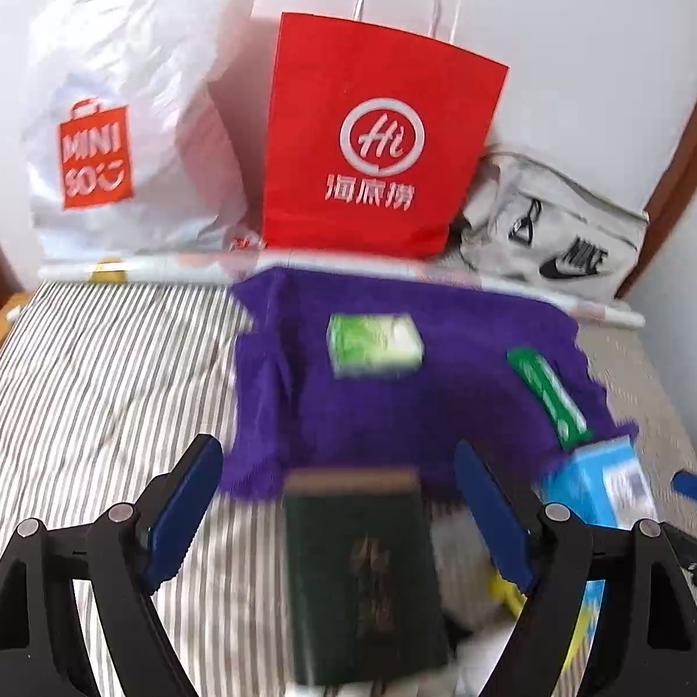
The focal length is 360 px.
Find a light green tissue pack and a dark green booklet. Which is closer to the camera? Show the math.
Light green tissue pack: at (374, 340), depth ~ 29.6 cm
Dark green booklet: at (363, 575), depth ~ 15.0 cm
Comparison: 15.0 < 29.6
Closer to the camera: dark green booklet
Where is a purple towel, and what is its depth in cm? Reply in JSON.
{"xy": [403, 383], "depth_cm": 30.6}
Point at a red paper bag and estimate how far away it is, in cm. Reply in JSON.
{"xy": [374, 145], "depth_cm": 31.6}
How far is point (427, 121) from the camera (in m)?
0.30
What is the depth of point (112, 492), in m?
0.20
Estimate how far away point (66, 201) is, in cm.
25.0
